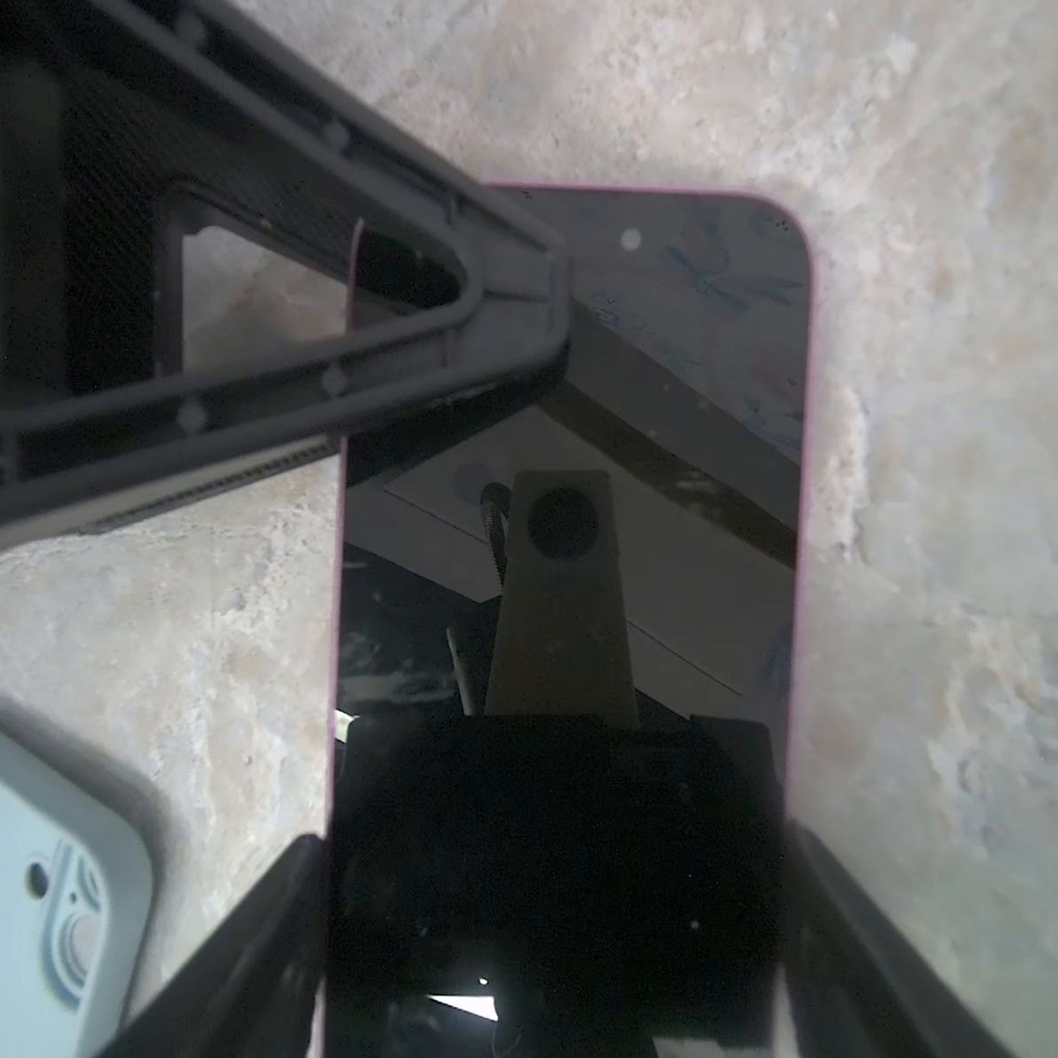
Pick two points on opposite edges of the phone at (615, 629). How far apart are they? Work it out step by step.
Actual size ≈ 7.7 cm
Edges: (338, 615), (793, 639)
Apparent size = √((793 - 338)² + (639 - 615)²) = 456 px
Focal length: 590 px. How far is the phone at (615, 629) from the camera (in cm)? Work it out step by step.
Distance = focal length × actual size / apparent size = 590 × 7.7 / 456 = 10.0 cm
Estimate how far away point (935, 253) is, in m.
0.09
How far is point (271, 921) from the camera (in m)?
0.08
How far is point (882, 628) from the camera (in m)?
0.10
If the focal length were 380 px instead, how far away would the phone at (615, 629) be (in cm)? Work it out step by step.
Distance = focal length × actual size / apparent size = 380 × 7.7 / 456 = 6.4 cm
